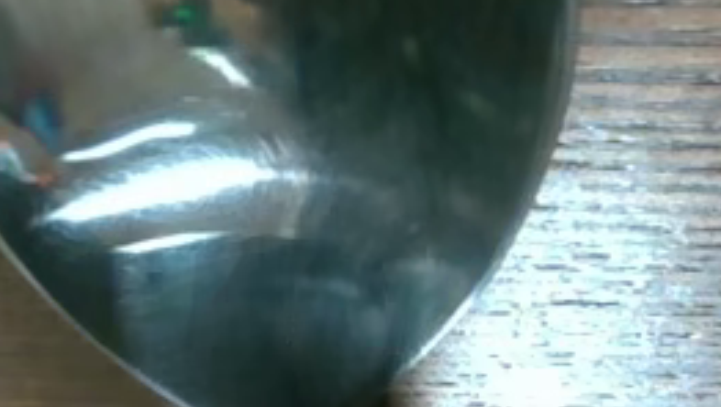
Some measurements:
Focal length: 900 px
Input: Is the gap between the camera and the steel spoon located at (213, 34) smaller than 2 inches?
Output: no
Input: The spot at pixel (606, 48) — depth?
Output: 2.7 inches
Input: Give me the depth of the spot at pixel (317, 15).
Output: 2.5 inches
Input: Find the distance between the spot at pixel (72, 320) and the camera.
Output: 2.9 inches
